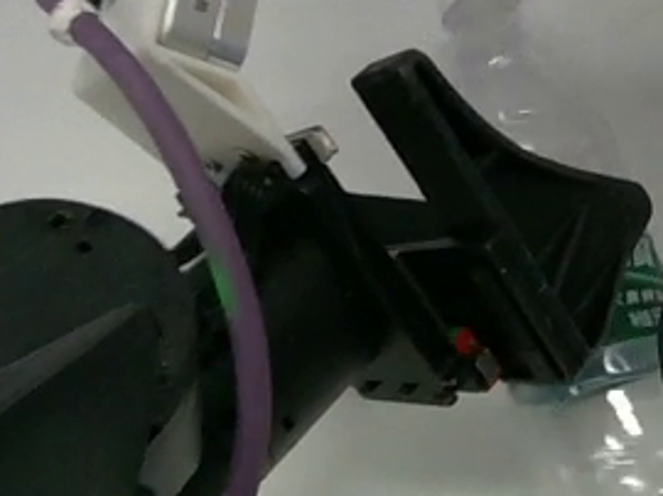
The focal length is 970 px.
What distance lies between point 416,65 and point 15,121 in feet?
1.13

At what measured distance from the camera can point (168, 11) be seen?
0.24 meters

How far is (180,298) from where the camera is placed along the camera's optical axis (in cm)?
18.8

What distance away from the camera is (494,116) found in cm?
40.4

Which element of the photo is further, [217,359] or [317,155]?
[317,155]

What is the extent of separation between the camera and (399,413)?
1.274ft

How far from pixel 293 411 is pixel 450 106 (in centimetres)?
8.8

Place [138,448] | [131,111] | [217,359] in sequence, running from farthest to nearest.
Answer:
[131,111], [217,359], [138,448]

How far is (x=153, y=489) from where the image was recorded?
19.5 centimetres

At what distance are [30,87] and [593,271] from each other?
0.35 m

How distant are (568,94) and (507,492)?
0.16 metres

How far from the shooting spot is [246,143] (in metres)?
0.26

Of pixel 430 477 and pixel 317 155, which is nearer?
pixel 317 155

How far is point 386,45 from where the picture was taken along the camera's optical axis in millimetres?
438

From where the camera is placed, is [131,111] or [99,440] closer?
[99,440]

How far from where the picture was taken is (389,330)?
0.27 metres

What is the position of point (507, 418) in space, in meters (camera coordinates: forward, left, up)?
(0.368, -0.067, -0.065)

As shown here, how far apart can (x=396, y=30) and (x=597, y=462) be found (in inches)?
8.23

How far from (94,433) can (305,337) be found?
12.9 centimetres

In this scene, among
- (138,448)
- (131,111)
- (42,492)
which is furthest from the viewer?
(131,111)

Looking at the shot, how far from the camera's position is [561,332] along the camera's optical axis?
0.26 metres

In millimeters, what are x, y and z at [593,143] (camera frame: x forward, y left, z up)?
(381, -105, 42)

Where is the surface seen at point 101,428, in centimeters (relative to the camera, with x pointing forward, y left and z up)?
(13.0, 2.9, -2.3)
